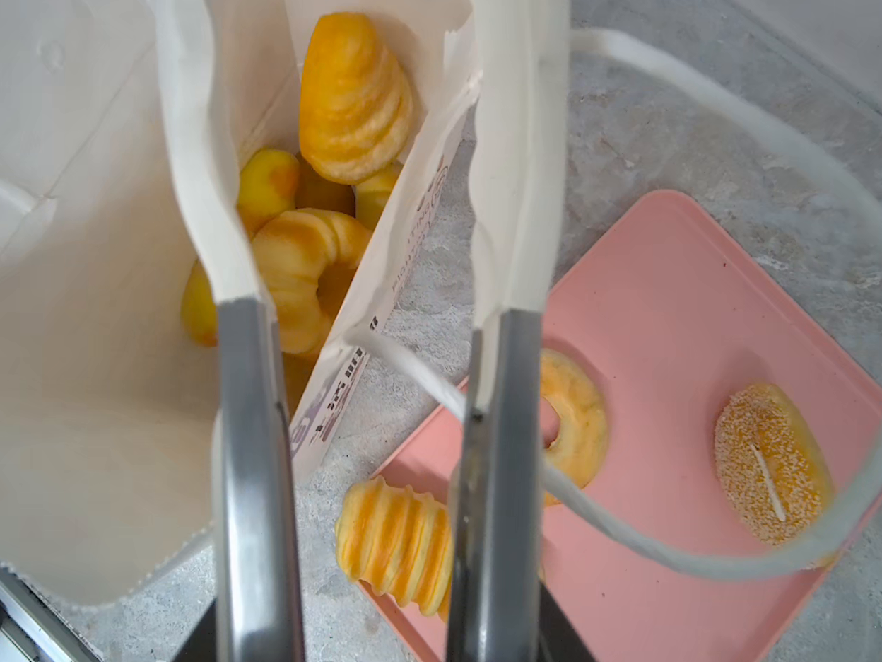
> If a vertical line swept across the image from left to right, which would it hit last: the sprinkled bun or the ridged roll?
the sprinkled bun
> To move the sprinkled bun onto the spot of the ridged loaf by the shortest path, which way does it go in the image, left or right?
left
